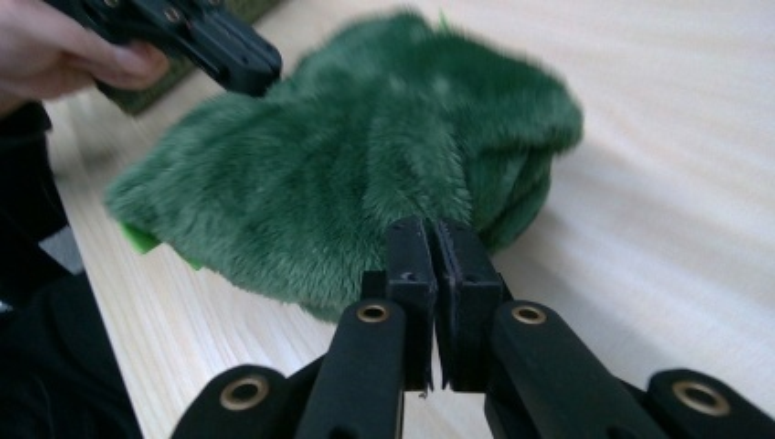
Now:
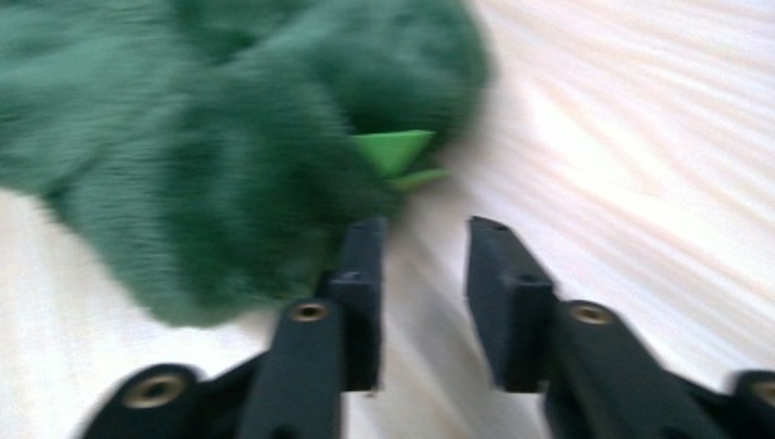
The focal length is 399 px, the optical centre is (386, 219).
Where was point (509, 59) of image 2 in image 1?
hidden
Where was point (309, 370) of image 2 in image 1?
on the gripper
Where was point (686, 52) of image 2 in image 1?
[637, 43]
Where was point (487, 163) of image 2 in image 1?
hidden
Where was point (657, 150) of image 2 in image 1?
[614, 129]
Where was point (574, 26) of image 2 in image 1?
[545, 39]
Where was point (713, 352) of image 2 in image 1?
[659, 272]
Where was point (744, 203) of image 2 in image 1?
[685, 159]
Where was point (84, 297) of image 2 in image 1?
[211, 300]
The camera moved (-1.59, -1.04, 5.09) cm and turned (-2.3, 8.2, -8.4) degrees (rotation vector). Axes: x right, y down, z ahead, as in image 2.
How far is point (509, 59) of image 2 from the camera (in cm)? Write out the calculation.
Same point in image 1: hidden, so can't triangulate
Depth by eye ≈ 18.3 cm
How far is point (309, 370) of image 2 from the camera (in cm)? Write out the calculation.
Same point in image 1: it moves with the camera, so can't triangulate
Depth by eye ≈ 5.5 cm
